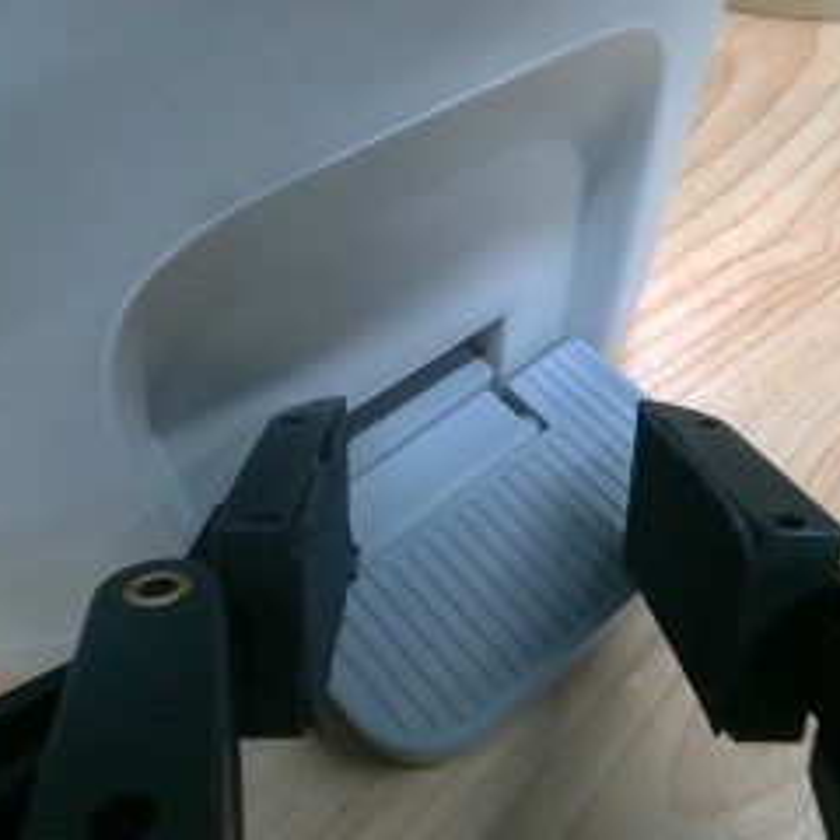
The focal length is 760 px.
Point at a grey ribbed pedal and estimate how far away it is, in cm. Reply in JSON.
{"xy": [484, 593], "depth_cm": 9.8}
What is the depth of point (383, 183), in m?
0.075
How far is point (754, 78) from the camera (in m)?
0.216
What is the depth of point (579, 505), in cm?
10.4
